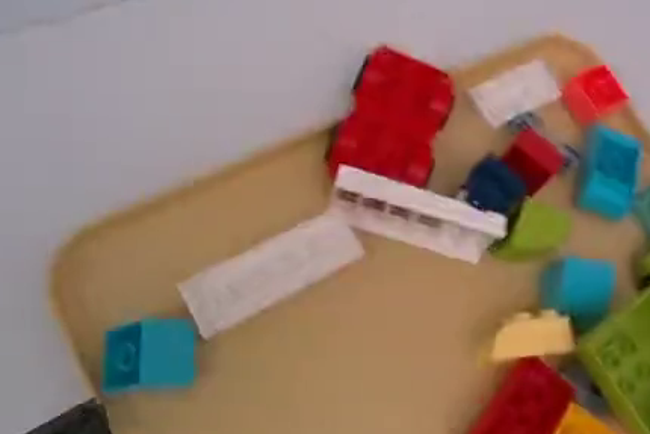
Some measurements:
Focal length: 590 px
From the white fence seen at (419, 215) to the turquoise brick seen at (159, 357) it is 154 mm.
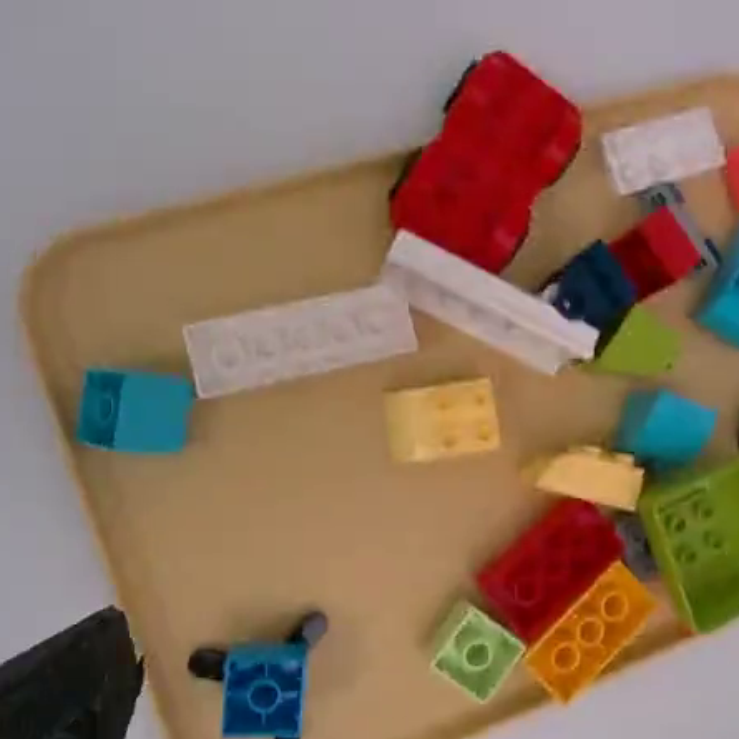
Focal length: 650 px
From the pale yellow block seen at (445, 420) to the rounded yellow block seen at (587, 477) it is 67 mm.
